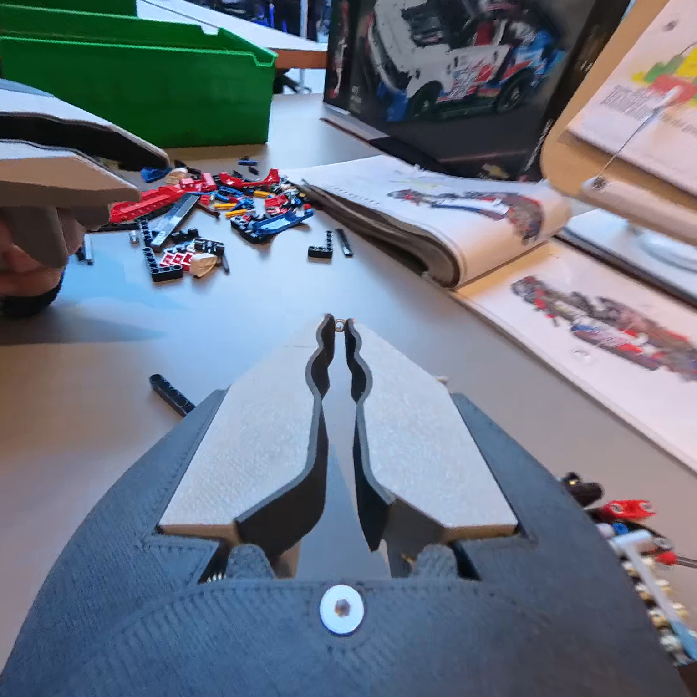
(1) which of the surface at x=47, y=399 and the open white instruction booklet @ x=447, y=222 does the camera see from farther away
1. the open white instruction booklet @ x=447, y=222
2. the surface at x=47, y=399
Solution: 1
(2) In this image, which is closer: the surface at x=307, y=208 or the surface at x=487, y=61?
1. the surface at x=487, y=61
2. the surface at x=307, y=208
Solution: 2
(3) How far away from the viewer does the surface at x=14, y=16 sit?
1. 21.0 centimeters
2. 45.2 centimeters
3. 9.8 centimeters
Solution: 2
